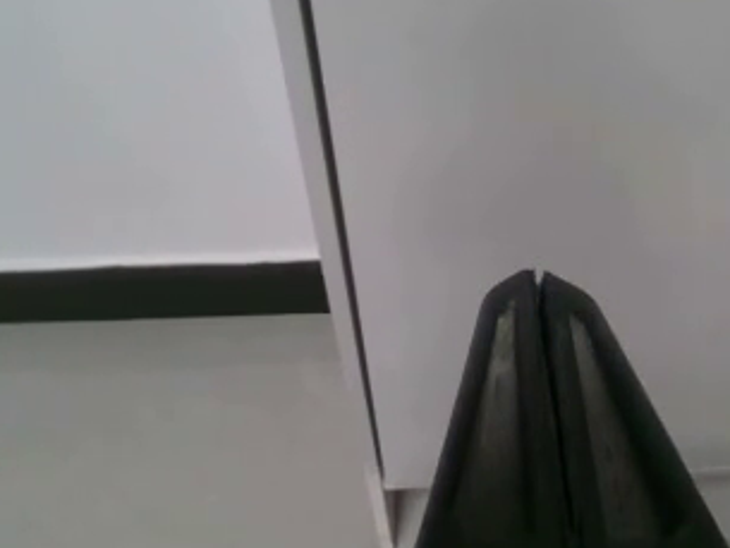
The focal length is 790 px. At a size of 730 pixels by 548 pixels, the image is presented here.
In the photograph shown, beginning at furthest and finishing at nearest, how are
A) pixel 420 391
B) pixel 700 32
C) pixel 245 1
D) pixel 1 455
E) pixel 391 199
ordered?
pixel 1 455 > pixel 245 1 > pixel 420 391 > pixel 391 199 > pixel 700 32

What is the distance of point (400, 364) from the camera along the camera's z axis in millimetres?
335

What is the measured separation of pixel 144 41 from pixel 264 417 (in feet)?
0.87

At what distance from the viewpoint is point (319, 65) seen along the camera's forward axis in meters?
0.23

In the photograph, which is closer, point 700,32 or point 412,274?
point 700,32

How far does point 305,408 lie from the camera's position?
1.921 ft

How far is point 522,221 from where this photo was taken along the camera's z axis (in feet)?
0.89

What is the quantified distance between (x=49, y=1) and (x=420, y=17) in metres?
0.32

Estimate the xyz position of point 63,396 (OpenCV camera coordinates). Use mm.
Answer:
(-224, 93, 612)

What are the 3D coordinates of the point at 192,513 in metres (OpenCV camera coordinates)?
(-0.119, 0.166, 0.548)

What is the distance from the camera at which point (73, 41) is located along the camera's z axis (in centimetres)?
48.4

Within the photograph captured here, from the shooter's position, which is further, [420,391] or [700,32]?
[420,391]

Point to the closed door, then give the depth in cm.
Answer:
[671, 87], 22.9 cm

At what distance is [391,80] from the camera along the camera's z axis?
0.758 ft

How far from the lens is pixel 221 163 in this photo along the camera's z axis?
21.31 inches

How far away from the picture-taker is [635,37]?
218 mm

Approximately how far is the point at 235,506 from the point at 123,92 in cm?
28.0

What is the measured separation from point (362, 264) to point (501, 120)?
78 mm
